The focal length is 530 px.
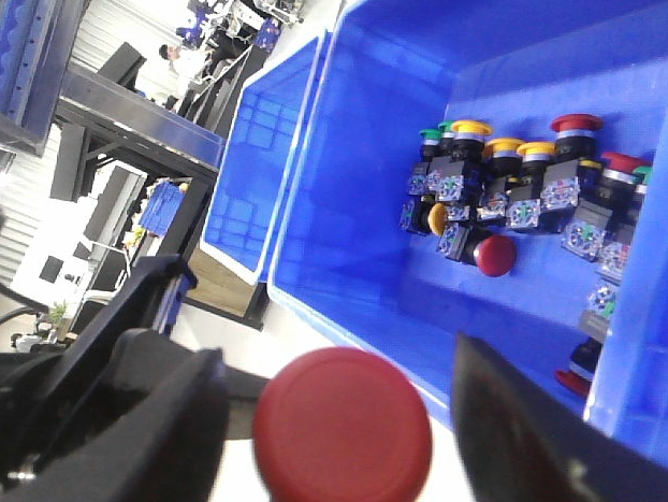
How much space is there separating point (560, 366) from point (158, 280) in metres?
0.322

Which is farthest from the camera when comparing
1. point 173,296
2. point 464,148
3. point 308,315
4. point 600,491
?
point 464,148

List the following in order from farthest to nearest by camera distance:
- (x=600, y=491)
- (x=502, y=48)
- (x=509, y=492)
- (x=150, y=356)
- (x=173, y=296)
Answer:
1. (x=502, y=48)
2. (x=173, y=296)
3. (x=150, y=356)
4. (x=509, y=492)
5. (x=600, y=491)

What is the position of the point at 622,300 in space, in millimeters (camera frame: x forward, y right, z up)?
(203, 109, -19)

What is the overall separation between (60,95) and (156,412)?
3.156 ft

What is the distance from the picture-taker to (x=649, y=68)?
0.401 meters

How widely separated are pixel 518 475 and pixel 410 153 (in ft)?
1.831

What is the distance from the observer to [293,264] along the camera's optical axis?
1.888 ft

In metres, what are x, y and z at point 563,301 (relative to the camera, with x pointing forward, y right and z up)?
(0.423, 0.180, -0.040)

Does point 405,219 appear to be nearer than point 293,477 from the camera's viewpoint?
No

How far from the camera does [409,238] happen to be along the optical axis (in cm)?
62.8

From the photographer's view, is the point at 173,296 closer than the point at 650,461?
No

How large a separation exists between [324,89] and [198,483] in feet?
1.709

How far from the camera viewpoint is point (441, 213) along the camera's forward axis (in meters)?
0.544

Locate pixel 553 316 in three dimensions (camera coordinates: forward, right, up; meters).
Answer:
(0.426, 0.174, -0.052)

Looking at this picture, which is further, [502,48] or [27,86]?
[27,86]

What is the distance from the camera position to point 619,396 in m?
0.195

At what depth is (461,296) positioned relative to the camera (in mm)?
530

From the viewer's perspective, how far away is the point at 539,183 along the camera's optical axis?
44.3cm

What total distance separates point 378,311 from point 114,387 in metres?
0.432

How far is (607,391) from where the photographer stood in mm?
199

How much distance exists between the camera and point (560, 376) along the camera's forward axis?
1.213 feet

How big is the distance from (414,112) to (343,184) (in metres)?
0.123
